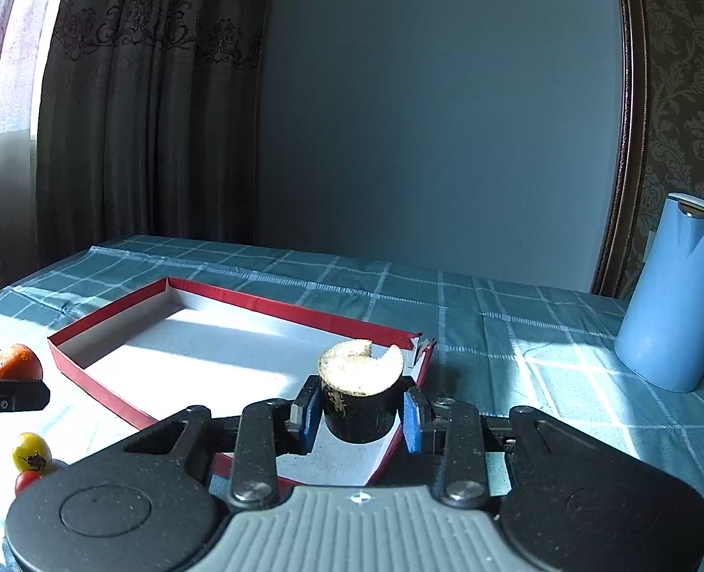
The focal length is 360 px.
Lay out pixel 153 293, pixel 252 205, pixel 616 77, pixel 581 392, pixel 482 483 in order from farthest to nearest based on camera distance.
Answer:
1. pixel 252 205
2. pixel 616 77
3. pixel 153 293
4. pixel 581 392
5. pixel 482 483

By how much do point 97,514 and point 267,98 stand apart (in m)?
1.424

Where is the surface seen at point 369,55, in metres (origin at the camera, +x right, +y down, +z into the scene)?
(0.053, -0.757, 1.017)

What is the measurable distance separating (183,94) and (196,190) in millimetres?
351

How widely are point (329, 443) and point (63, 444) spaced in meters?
0.212

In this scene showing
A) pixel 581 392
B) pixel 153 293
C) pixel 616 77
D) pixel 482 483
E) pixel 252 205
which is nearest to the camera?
pixel 482 483

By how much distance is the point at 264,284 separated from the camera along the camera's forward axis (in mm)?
500

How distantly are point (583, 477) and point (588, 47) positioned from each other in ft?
3.808

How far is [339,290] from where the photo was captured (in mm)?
497

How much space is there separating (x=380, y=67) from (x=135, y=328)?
1053 mm

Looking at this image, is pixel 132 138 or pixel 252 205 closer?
pixel 132 138

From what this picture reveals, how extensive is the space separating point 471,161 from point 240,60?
923 millimetres

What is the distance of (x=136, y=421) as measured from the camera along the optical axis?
21.6cm

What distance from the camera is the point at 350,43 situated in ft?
3.379

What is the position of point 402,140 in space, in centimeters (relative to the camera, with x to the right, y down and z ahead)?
(15.6, -45.3, 105.9)

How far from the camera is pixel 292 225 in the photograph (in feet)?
4.366

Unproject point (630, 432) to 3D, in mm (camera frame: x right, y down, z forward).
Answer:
(259, 134, 242)

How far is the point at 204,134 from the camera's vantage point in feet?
3.635

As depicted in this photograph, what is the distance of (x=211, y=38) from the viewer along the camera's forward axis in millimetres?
974

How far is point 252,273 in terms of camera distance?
20.66 inches

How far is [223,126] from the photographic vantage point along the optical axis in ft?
3.739

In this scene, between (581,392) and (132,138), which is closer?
(581,392)
